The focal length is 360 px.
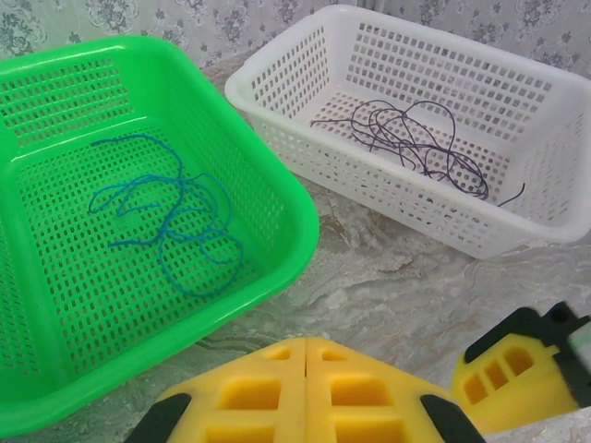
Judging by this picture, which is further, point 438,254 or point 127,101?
point 127,101

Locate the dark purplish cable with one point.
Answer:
(406, 138)

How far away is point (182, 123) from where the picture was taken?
0.430 metres

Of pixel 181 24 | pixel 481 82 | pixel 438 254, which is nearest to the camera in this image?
pixel 438 254

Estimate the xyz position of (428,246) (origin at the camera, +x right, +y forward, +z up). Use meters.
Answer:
(0.136, 0.384, -0.026)

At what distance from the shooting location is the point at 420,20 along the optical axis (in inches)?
26.92

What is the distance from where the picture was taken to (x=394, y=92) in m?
0.511

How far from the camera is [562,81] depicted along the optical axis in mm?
407

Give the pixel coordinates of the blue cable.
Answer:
(179, 182)

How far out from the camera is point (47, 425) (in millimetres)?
190

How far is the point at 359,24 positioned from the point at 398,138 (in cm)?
16.5

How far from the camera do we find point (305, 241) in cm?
26.5

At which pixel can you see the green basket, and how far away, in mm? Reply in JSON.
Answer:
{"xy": [305, 231], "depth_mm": 270}

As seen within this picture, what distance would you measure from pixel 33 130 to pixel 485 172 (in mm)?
541

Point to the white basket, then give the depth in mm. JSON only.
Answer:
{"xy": [388, 198], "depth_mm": 360}

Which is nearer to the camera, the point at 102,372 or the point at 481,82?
the point at 102,372

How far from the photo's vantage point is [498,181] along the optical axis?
1.454 ft

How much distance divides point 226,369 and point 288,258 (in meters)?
0.185

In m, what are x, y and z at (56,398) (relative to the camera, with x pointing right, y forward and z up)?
(-0.132, 0.195, -0.096)

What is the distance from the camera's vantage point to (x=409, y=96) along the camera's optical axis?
0.500 m

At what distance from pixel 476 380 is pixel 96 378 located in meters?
0.197
